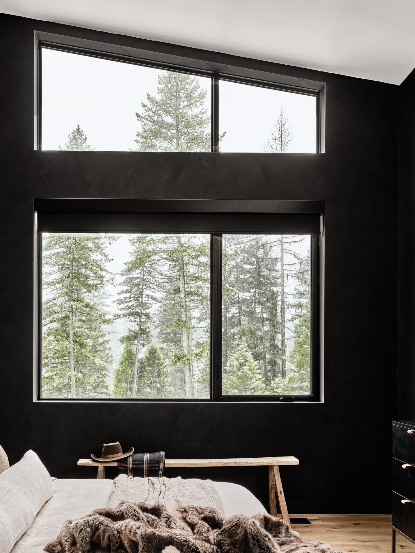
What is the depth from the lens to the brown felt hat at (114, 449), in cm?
335.9
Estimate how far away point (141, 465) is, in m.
3.28
